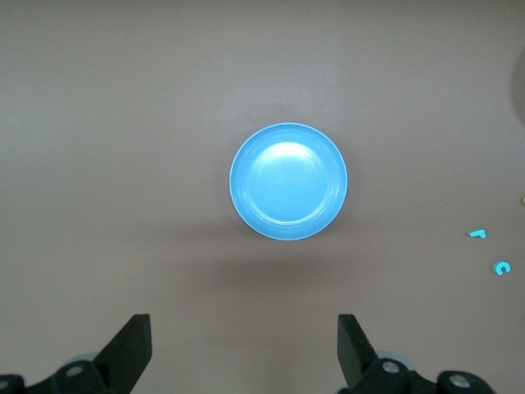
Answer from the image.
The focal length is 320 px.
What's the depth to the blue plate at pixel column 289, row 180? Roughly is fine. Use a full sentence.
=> From the lens, the blue plate at pixel column 289, row 180 is about 551 mm away.
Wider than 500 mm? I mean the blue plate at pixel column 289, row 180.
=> nope
